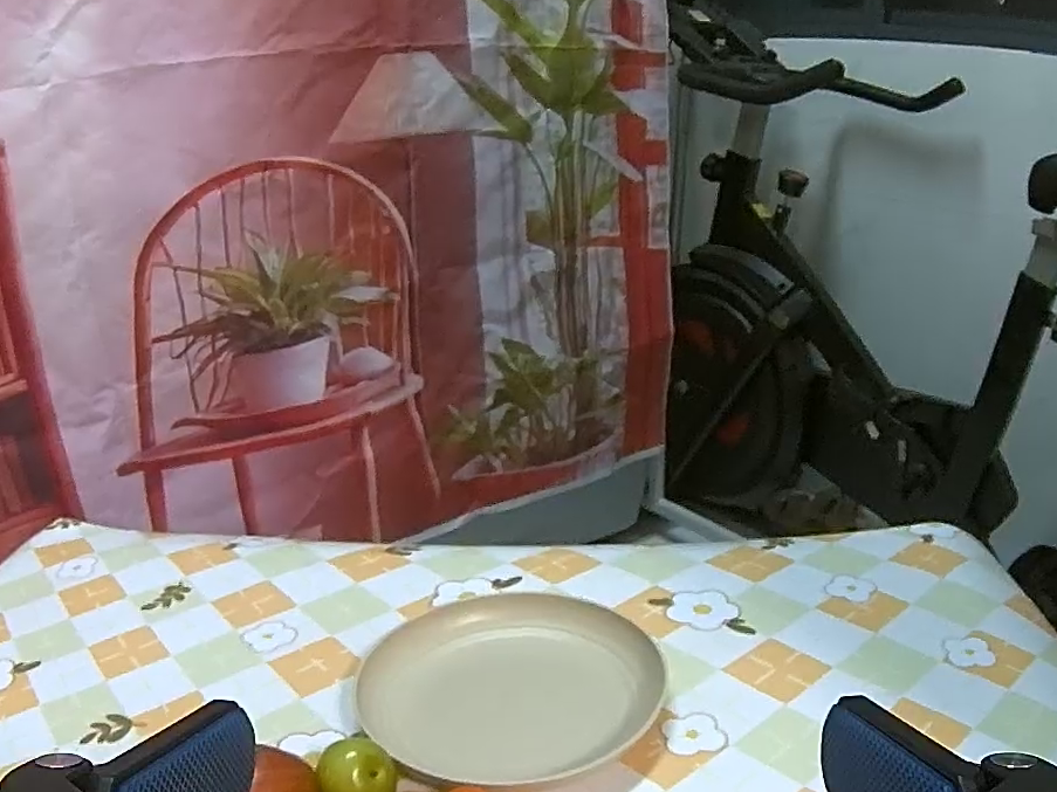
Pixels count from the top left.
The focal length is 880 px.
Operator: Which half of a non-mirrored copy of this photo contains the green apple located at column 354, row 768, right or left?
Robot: left
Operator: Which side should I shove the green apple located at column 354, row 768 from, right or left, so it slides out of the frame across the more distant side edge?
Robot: left
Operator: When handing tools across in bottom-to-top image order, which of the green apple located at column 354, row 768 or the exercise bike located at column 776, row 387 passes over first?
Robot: the green apple
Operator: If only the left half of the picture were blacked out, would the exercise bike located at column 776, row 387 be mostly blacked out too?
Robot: no
